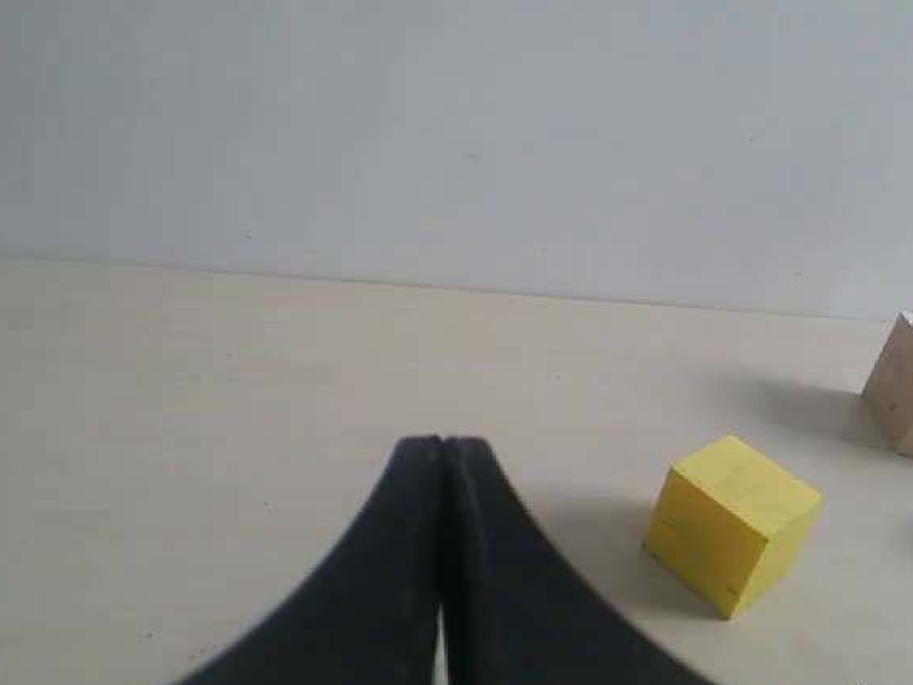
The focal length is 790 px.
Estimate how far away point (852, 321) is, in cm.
76.6
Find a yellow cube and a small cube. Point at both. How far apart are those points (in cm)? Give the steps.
Yellow cube: pixel (730, 520), depth: about 40.6 cm
Small cube: pixel (910, 393), depth: about 57.5 cm
Gap across the image: about 19.5 cm
Depth gap = 57.5 - 40.6 = 16.9 cm
Straight-line distance = sqrt(gap across the image^2 + depth gap^2) = sqrt(19.5^2 + 16.9^2) = 25.8 cm
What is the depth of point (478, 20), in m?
0.585
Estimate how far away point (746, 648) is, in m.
0.405
